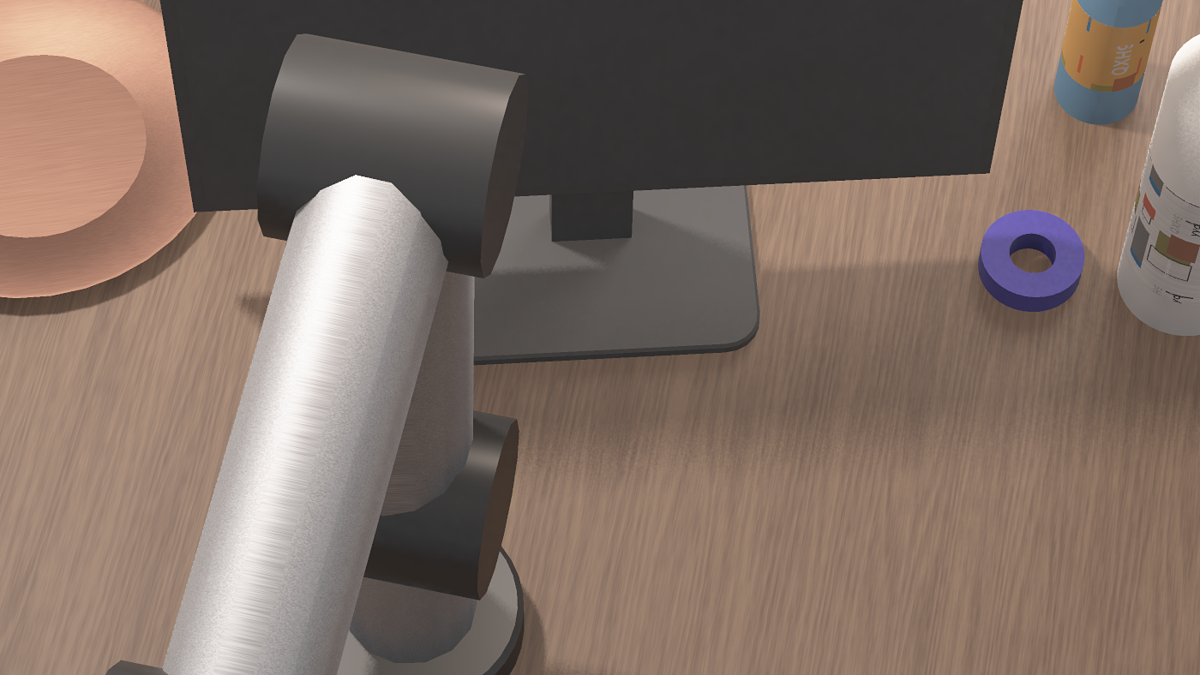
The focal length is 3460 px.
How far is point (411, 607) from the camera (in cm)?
211.2
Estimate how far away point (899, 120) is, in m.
2.26
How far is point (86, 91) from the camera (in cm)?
243.9
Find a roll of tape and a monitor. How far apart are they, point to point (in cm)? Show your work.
Roll of tape: at (1021, 282), depth ≈ 234.8 cm
Monitor: at (633, 136), depth ≈ 225.2 cm
Difference in the image plane ≈ 28.0 cm
Depth difference = 234.8 - 225.2 = 9.6 cm
Distance = sqrt(difference in the image plane^2 + depth difference^2) = sqrt(28.0^2 + 9.6^2) = 29.6 cm
